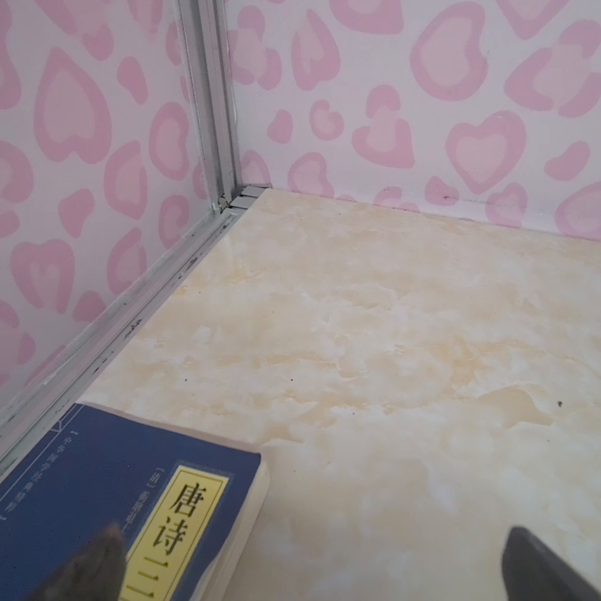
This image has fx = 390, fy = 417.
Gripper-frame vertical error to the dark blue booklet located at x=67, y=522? It's 7.0 cm down in the gripper's frame.
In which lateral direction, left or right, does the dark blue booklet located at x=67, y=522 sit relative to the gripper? Looks like left.
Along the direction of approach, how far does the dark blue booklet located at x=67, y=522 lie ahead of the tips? That'd be 6.5 cm.
